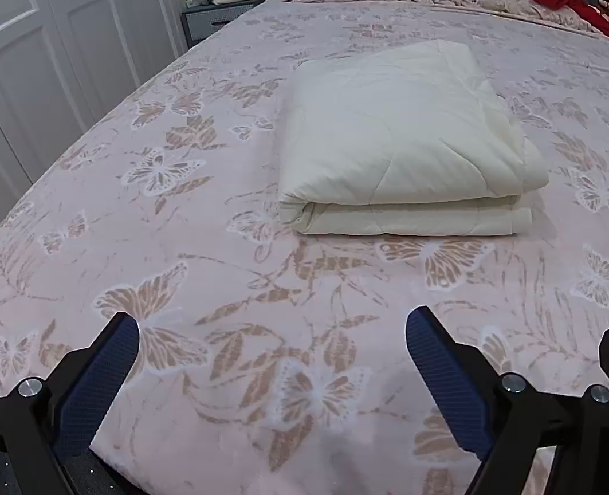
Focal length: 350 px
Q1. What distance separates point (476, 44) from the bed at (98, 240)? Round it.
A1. 95 centimeters

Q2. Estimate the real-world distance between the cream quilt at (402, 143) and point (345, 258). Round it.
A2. 12 centimeters

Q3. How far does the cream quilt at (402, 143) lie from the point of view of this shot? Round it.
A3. 28 centimeters

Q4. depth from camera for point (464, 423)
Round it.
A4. 7 centimeters

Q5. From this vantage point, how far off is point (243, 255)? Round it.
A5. 34 centimeters

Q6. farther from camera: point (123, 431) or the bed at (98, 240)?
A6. The bed at (98, 240)

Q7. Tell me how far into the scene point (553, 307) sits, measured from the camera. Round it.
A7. 26 centimeters

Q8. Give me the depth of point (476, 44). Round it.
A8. 74 centimeters

